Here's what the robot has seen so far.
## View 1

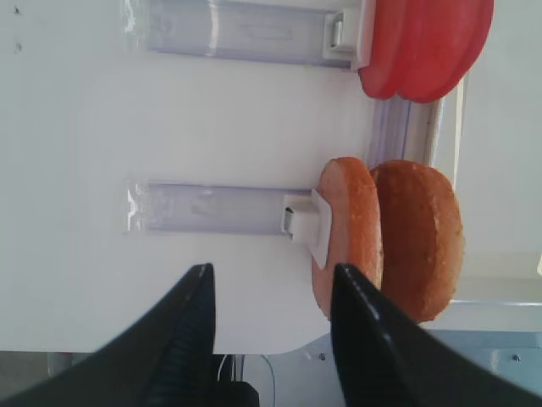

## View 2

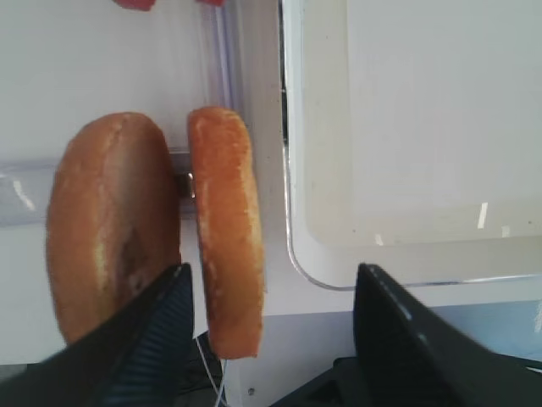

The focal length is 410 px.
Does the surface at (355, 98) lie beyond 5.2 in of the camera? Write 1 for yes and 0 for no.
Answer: 1
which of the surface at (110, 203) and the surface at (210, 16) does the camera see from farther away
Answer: the surface at (210, 16)
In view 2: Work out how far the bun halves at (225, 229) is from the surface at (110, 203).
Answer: about 1.4 in
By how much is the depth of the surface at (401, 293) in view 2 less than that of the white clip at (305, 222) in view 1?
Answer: 6.0 in
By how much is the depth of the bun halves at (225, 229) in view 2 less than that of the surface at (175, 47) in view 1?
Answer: 5.9 in
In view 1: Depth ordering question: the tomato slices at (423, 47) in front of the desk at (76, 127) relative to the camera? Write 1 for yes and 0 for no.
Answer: 1
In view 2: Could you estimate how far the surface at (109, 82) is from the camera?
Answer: about 7.5 in
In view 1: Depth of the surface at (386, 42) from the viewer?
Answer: about 8.5 in
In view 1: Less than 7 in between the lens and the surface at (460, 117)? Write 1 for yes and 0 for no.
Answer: 0
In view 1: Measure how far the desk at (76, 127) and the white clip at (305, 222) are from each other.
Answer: about 6.2 in
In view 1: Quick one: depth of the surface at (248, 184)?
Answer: about 11.3 in
